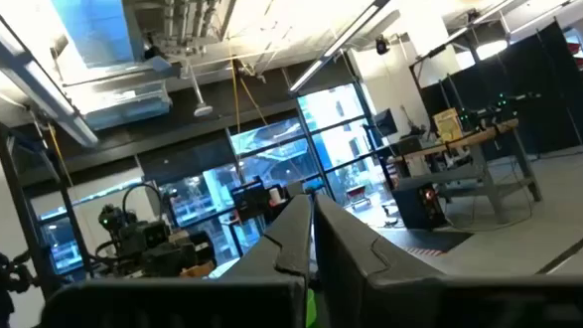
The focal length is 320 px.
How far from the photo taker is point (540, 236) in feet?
7.924

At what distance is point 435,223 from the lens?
341.8 cm

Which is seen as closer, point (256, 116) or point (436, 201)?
point (436, 201)

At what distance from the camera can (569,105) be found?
13.201ft

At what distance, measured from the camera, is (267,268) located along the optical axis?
0.062 metres

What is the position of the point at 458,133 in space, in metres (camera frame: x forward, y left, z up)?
(3.192, -1.632, 0.298)

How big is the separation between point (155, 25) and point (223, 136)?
1.829m

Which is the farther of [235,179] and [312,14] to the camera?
[235,179]

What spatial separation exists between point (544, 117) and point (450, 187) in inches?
74.41

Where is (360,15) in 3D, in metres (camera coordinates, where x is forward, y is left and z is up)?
(4.024, -0.856, 1.856)

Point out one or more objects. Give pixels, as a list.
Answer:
- yellow-green bowl (311, 312)

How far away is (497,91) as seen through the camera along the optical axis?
4.311 metres

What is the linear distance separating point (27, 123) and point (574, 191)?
537.8 cm

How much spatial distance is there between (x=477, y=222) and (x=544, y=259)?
1.016 m

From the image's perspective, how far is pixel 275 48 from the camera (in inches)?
170.02

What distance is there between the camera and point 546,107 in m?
4.194

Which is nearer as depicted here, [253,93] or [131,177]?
[131,177]

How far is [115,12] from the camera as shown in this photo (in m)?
2.327
